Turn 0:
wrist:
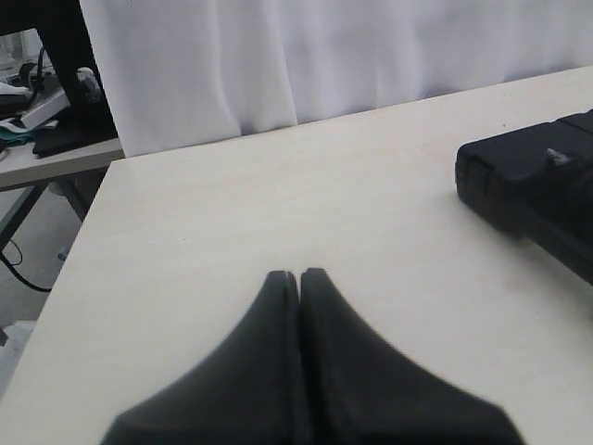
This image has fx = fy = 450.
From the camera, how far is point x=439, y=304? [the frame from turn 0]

Its depth is about 35.0 cm.

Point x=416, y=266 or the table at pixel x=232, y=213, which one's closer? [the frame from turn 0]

I'd say point x=416, y=266.

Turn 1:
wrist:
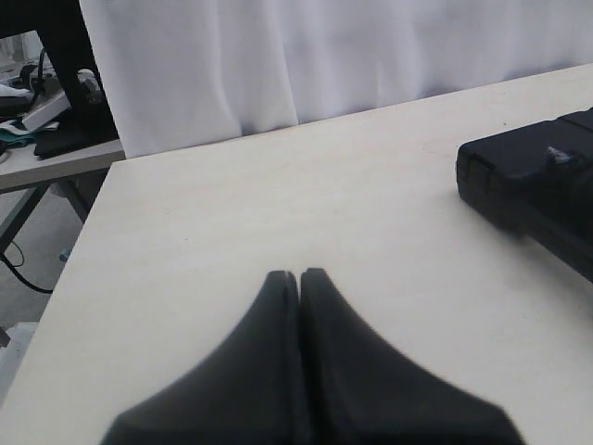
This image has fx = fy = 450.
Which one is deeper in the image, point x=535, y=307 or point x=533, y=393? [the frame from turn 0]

It would be point x=535, y=307.

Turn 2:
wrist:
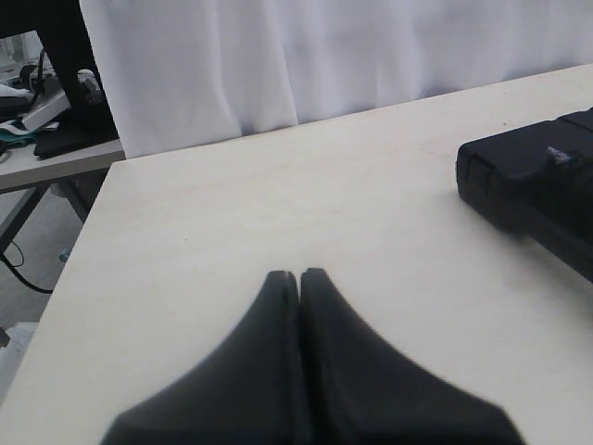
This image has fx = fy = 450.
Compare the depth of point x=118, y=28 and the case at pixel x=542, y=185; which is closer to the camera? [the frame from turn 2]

It looks like the case at pixel x=542, y=185 is nearer.

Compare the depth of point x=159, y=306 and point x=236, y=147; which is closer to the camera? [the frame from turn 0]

Looks like point x=159, y=306.

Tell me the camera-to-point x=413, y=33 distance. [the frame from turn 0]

Its depth is about 64.8 cm.

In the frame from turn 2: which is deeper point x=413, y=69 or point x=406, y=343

Point x=413, y=69 is deeper.

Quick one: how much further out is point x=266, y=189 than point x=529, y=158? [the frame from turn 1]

Just about 15.1 cm.

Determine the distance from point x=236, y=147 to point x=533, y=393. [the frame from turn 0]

Roughly 47.9 cm.

